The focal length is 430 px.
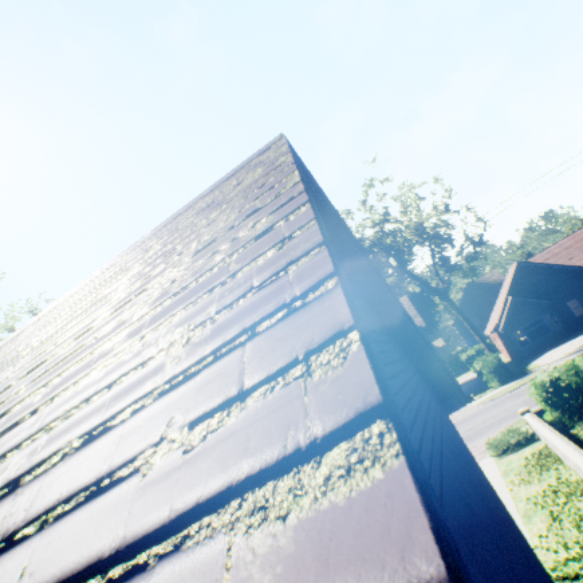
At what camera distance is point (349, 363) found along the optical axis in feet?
3.57

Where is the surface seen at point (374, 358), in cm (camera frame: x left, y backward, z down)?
(-22, -117, 18)

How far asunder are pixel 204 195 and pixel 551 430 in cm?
1328

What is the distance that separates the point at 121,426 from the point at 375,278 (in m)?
5.76

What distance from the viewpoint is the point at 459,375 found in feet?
203

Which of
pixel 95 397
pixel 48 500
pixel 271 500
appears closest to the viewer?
pixel 271 500

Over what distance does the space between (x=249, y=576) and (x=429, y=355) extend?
26.0ft

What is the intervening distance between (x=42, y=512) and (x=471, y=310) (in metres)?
76.3

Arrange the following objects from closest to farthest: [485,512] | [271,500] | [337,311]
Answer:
[271,500], [337,311], [485,512]

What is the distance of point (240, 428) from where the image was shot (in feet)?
3.80

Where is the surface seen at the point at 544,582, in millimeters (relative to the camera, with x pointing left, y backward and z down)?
(-3681, -6727, 4226)

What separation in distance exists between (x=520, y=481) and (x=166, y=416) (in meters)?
15.3

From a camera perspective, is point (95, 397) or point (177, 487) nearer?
point (177, 487)

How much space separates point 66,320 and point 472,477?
5773mm

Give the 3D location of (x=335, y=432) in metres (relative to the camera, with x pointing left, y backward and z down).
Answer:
(-0.09, -0.94, 0.30)

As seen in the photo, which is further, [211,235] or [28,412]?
[211,235]

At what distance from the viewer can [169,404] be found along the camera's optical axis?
5.00ft

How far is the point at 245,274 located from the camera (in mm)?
2120

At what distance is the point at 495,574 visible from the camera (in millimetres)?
3729

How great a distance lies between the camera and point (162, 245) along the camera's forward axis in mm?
4601

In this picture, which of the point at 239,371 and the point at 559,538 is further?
the point at 559,538

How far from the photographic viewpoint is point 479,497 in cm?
570

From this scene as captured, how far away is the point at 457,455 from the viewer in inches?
252
